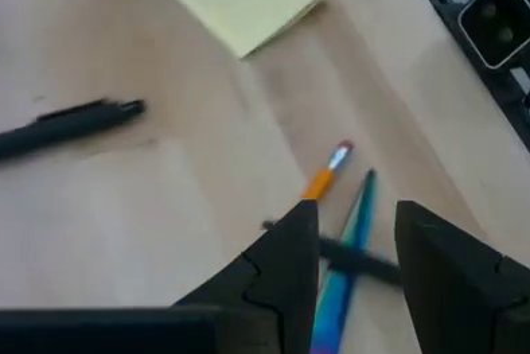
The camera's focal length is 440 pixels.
Which of the orange pencil at (320, 183) or the black pen at (69, 124) survives longer if the picture is cropped downward from its top?
Answer:
the orange pencil
From the camera's view, does the black pen at (69, 124) add to the count of things on the gripper's right side?
Answer:
no
Which direction in the camera image, left or right, would you advise sending the gripper so it ends up nearer the black pen at (69, 124)?
Answer:
left
